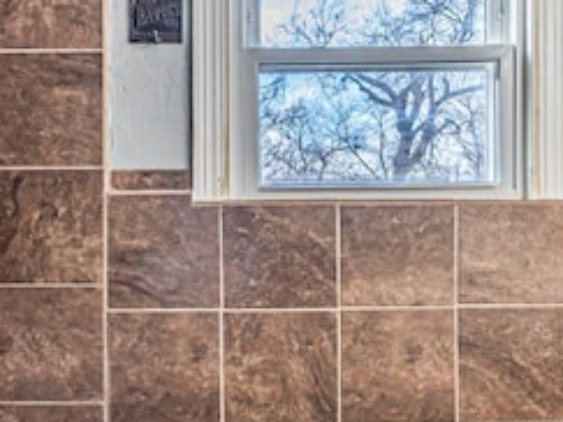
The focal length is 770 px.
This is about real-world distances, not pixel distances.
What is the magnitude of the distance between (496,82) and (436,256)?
0.46m

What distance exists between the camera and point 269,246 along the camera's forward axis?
1.84 metres

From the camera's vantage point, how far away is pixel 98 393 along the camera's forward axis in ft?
5.80

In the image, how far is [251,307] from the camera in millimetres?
1831

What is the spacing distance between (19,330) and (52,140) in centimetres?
45

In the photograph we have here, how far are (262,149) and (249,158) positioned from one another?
0.05 metres

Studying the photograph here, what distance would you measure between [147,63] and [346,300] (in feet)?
2.43

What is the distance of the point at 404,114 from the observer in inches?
77.1

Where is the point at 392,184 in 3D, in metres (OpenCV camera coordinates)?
(0.26, -0.06, 1.92)

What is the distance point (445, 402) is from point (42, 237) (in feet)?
3.39

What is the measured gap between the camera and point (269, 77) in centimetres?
192

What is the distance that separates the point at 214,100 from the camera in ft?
6.05

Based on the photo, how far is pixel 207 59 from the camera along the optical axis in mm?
1835

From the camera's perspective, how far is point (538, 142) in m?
1.92

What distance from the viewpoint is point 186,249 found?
1.82m

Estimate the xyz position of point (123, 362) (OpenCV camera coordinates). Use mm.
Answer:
(-379, 362, 1795)

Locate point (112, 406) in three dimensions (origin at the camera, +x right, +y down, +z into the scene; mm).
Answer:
(-406, 467, 1790)

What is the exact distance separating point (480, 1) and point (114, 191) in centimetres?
103
